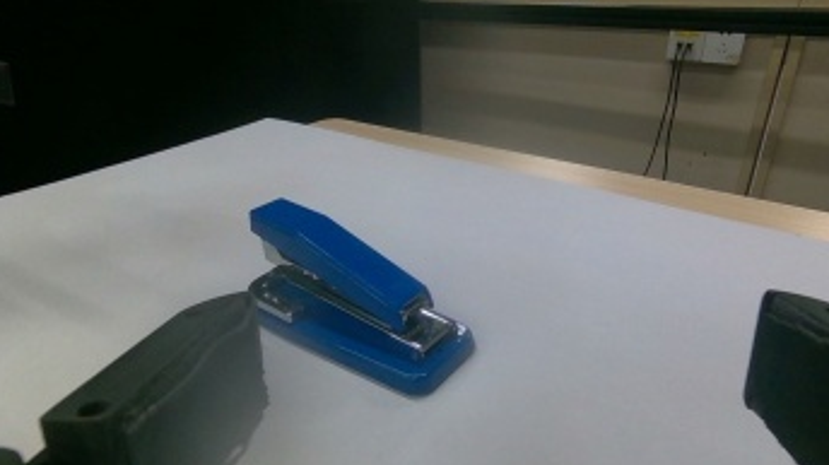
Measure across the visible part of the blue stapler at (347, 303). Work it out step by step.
Physical size ~ 5.9 cm
Edges: (316, 351), (380, 254)
Apparent size = sqrt((380 - 316)**2 + (351 - 254)**2) = 116 px
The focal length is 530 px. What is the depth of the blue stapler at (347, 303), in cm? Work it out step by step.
Distance = focal length * physical size / apparent size = 530 * 5.9 / 116 = 27.0 cm
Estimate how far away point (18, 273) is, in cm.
35.6
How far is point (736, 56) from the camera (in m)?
1.269
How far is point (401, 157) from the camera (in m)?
0.523
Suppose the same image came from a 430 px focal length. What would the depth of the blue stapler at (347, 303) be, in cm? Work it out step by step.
Distance = focal length * physical size / apparent size = 430 * 5.9 / 116 = 21.9 cm
